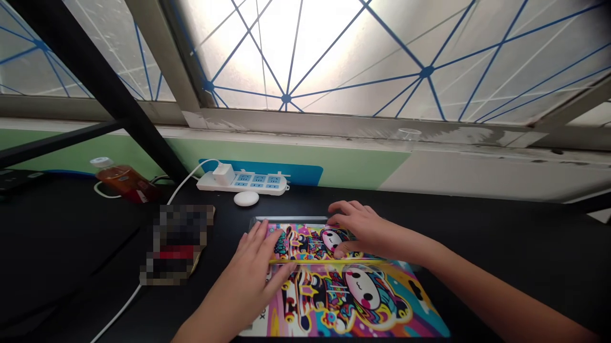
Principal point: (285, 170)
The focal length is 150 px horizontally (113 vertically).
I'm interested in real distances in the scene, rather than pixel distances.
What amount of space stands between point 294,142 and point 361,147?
0.521 ft

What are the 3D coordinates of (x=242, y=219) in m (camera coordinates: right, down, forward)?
(-0.102, 0.156, 0.359)

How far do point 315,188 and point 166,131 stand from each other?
0.462 m

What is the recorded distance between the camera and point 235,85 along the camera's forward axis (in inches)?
12.67

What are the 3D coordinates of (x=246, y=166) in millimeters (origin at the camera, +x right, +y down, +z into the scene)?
(-114, -13, 437)

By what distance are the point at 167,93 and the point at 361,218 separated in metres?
0.573

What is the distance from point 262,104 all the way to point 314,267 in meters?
0.454

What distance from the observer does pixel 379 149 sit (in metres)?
0.354

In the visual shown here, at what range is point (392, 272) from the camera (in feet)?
0.864

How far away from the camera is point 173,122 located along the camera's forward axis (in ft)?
1.434

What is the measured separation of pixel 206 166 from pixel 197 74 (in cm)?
28.9

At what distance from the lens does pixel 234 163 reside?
430mm

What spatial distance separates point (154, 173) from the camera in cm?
47.7

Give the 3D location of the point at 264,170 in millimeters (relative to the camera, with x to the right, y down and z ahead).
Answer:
(-63, 3, 443)

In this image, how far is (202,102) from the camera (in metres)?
0.356

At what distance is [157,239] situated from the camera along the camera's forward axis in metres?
0.249

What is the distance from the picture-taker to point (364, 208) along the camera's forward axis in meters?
0.280
